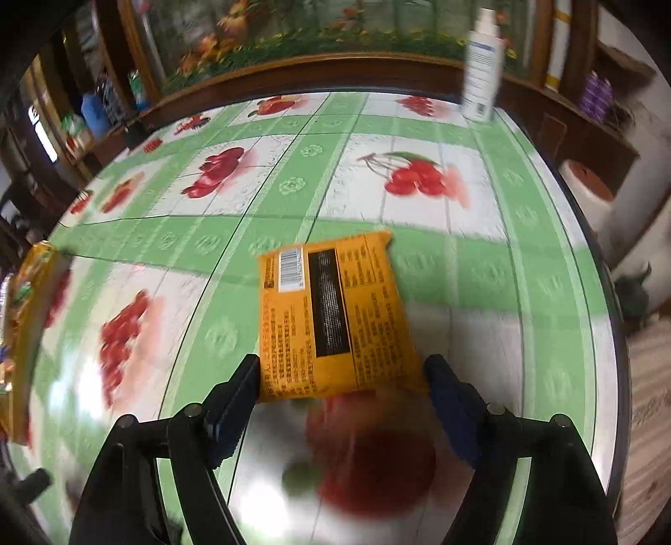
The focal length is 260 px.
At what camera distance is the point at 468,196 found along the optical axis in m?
0.180

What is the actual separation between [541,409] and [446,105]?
385 mm

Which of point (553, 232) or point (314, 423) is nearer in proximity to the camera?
point (314, 423)

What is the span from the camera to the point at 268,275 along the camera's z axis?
147 millimetres

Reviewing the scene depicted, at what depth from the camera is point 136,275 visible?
16.9 centimetres

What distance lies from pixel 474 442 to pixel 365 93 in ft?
1.407

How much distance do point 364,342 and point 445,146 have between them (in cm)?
21.9

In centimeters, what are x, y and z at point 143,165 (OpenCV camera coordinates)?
(-32.7, -20.3, 29.4)

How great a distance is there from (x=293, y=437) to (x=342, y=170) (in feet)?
0.654

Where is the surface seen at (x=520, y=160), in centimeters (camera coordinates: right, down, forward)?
(19.0, -13.7, 20.2)

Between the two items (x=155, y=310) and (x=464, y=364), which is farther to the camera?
(x=155, y=310)

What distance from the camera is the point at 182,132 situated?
0.335 m

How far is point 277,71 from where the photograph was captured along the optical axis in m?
0.746

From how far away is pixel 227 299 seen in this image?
0.492 feet

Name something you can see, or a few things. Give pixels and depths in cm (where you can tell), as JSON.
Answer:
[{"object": "orange snack packet", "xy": [334, 314], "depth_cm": 13.1}, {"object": "white spray bottle", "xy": [482, 62]}, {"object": "counter", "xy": [482, 268], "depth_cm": 14.6}]

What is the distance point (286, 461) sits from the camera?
0.101m

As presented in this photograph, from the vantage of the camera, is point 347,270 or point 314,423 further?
point 347,270

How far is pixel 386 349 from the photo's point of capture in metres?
0.121
